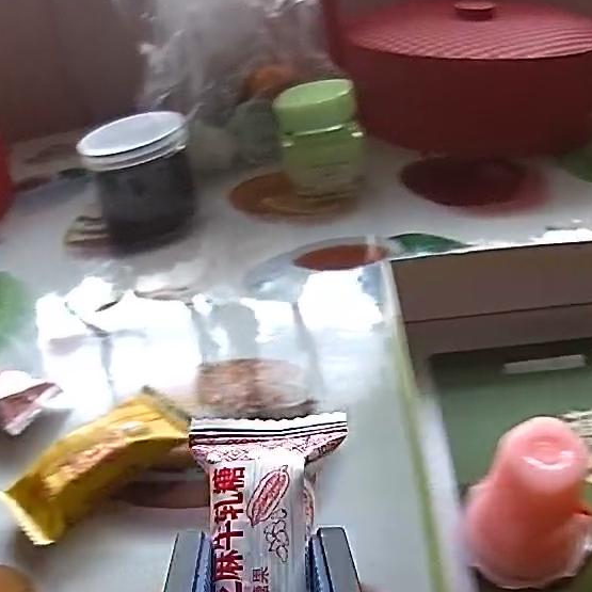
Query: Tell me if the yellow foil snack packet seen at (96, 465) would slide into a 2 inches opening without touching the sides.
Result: yes
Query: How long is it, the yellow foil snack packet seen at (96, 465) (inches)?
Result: 3.2 inches
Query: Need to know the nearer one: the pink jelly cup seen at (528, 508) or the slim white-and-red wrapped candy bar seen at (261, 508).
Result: the slim white-and-red wrapped candy bar
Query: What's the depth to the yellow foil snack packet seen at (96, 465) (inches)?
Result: 9.6 inches
